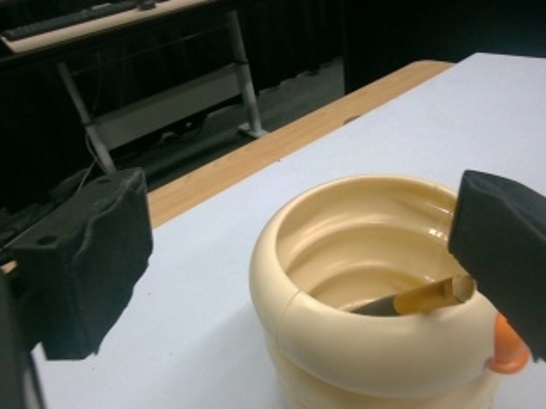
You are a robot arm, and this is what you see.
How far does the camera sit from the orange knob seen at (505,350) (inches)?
4.3 inches.
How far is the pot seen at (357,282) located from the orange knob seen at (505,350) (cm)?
10.2 centimeters.
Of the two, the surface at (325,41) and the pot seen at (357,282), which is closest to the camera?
The pot seen at (357,282).
